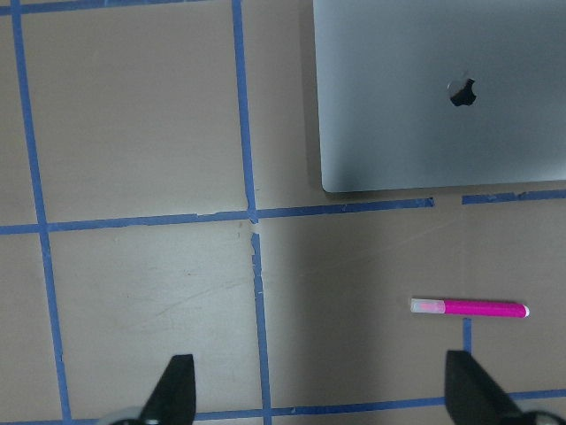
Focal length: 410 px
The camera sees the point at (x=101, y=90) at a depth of 44.8 cm.
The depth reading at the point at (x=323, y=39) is 43.2 cm.
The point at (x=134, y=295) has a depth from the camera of 47.4 cm.
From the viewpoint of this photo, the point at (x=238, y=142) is 45.4 cm away.
